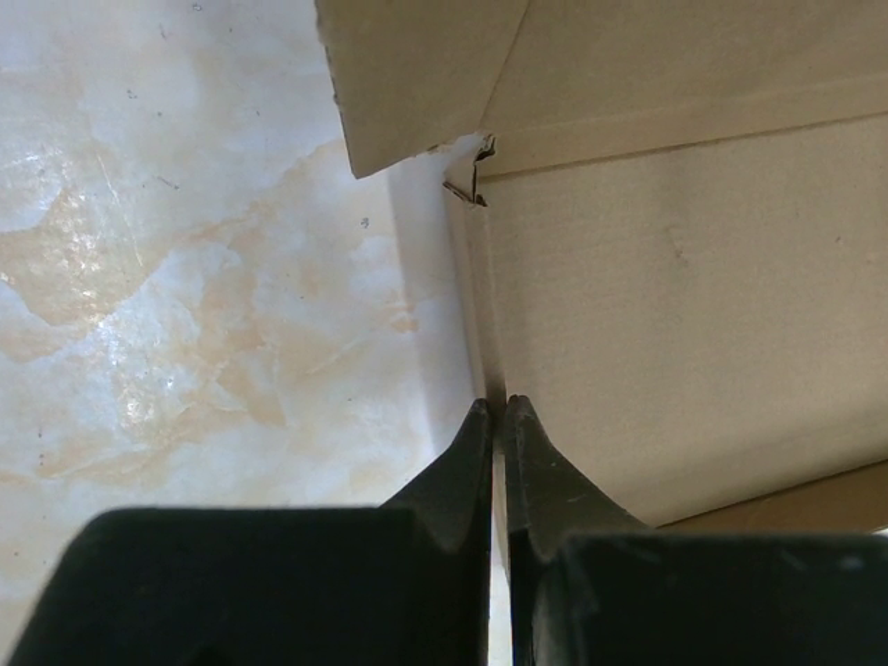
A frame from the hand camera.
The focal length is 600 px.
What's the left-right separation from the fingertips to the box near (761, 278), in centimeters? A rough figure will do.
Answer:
To be in line with the box near (761, 278), the fingertips should slide 8cm right.
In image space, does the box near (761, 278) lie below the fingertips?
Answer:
No.
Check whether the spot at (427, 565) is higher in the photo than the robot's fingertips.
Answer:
No.
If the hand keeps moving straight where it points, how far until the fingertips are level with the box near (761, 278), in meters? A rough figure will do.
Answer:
The box near (761, 278) lies ahead of the gripper tips, along the gripper axis, by 0.05m.
